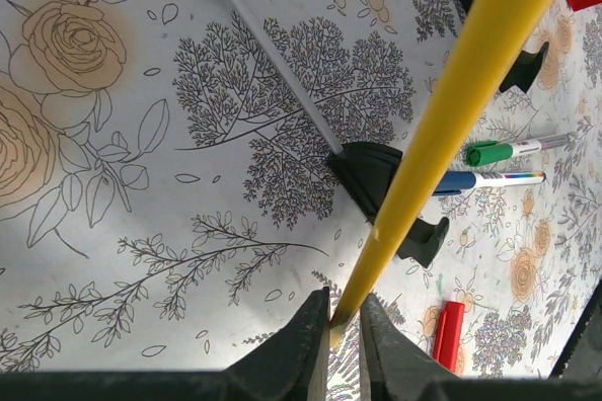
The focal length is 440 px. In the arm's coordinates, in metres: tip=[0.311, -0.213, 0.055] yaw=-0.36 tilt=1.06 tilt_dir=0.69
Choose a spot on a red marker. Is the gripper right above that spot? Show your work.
Red marker: at (446, 344)
Spot straight below the gripper: (270, 290)
Offset right in the picture ~ 0.118 m
Offset up in the picture ~ -0.041 m
Picture right, in the arm's axes = (cos(yaw), sin(yaw)) = (cos(-0.36), sin(-0.36)) = (0.936, -0.352)
Picture up, in the arm's axes = (-sin(yaw), cos(yaw)) = (0.352, 0.936)
Move = offset right * picture right + offset up * picture up = 0.118 * (0.936, -0.352) + (-0.041) * (0.352, 0.936) = (0.096, -0.080) m
Goal = tip + move = (0.311, -0.213) + (0.096, -0.080) = (0.407, -0.293) m
Distance to move = sqrt(0.096**2 + (-0.080)**2) = 0.125 m
Lined up (within 0.02 m)? 0.125 >= 0.02, so no
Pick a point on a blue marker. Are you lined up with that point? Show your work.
Blue marker: at (458, 181)
Spot straight below the gripper: (270, 290)
Offset right in the picture ~ 0.119 m
Offset up in the picture ~ 0.055 m
Picture right, in the arm's axes = (cos(yaw), sin(yaw)) = (cos(-0.36), sin(-0.36)) = (0.936, -0.352)
Picture up, in the arm's axes = (-sin(yaw), cos(yaw)) = (0.352, 0.936)
Move = offset right * picture right + offset up * picture up = 0.119 * (0.936, -0.352) + 0.055 * (0.352, 0.936) = (0.131, 0.010) m
Goal = tip + move = (0.311, -0.213) + (0.131, 0.010) = (0.442, -0.203) m
Distance to move = sqrt(0.131**2 + 0.010**2) = 0.131 m
Lined up (within 0.02 m)? 0.131 >= 0.02, so no
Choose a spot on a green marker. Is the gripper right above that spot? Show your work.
Green marker: at (487, 152)
Spot straight below the gripper: (270, 290)
Offset right in the picture ~ 0.152 m
Offset up in the picture ~ 0.076 m
Picture right, in the arm's axes = (cos(yaw), sin(yaw)) = (cos(-0.36), sin(-0.36)) = (0.936, -0.352)
Picture up, in the arm's axes = (-sin(yaw), cos(yaw)) = (0.352, 0.936)
Move = offset right * picture right + offset up * picture up = 0.152 * (0.936, -0.352) + 0.076 * (0.352, 0.936) = (0.169, 0.018) m
Goal = tip + move = (0.311, -0.213) + (0.169, 0.018) = (0.480, -0.195) m
Distance to move = sqrt(0.169**2 + 0.018**2) = 0.170 m
Lined up (within 0.02 m)? 0.170 >= 0.02, so no
